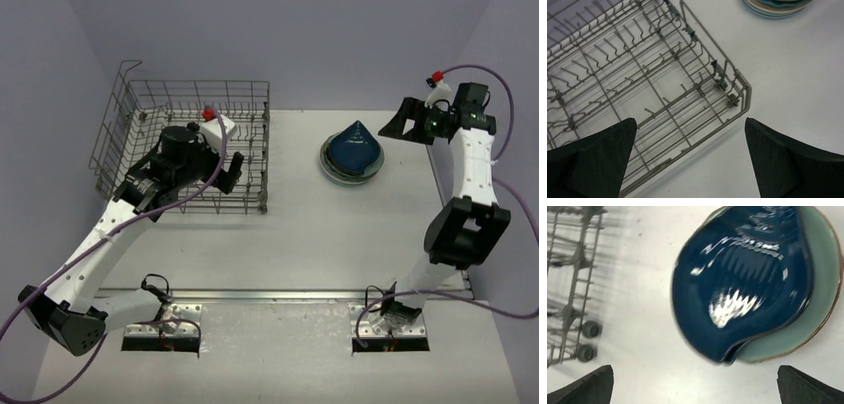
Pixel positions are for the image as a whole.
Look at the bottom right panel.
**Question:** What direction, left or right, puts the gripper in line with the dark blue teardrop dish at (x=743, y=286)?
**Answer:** Right.

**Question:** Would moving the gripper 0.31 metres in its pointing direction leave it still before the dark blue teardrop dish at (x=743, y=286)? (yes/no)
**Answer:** No.

